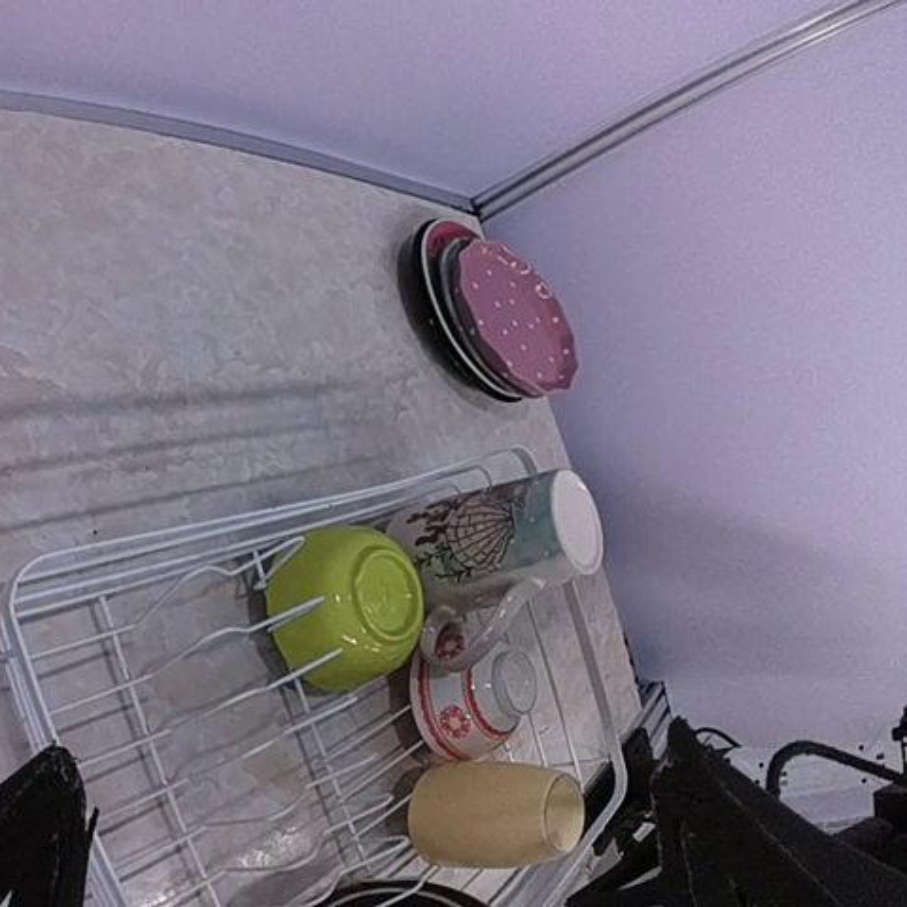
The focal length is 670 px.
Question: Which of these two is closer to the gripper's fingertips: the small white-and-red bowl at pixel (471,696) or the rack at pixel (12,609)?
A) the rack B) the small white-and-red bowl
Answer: A

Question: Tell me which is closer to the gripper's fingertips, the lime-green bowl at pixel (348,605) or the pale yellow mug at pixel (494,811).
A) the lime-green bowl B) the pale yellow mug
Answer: A

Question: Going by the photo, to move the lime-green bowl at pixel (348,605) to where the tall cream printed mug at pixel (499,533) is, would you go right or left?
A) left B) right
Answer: B

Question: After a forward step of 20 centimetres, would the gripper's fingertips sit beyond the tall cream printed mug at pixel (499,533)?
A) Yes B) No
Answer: B

